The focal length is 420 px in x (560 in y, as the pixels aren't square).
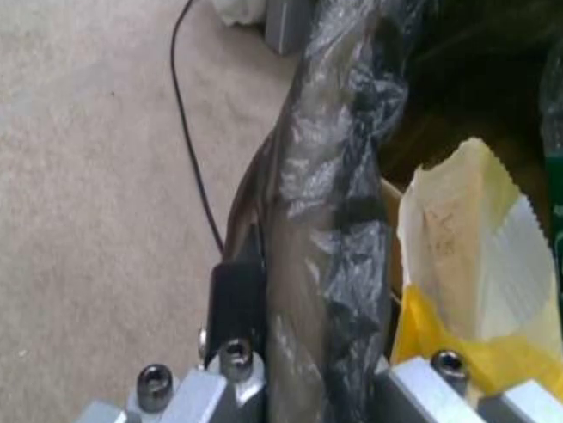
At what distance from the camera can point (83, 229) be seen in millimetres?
554

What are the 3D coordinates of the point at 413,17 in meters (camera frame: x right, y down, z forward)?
(0.041, -0.046, 0.139)

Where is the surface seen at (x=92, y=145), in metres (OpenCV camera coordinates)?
(-0.300, -0.078, 0.636)

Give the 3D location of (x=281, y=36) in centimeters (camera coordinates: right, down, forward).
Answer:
(-0.4, -25.9, 84.4)

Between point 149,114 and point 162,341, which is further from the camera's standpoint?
point 149,114

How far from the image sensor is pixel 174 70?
0.787m

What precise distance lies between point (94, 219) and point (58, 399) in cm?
20.5

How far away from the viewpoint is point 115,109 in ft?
2.274

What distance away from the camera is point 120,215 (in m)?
0.581

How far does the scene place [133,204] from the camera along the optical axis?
0.596 meters

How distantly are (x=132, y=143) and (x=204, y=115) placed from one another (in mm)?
135

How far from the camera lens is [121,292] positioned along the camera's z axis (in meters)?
0.516

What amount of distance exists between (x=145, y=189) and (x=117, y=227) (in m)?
0.068

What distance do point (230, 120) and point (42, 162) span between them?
0.314 m

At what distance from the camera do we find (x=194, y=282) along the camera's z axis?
0.547m

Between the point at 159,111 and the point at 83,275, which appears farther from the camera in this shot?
the point at 159,111

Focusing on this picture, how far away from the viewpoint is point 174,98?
741mm

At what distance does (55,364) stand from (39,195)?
207mm

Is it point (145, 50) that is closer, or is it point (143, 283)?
point (143, 283)

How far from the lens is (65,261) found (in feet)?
1.710

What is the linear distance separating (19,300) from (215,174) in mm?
312
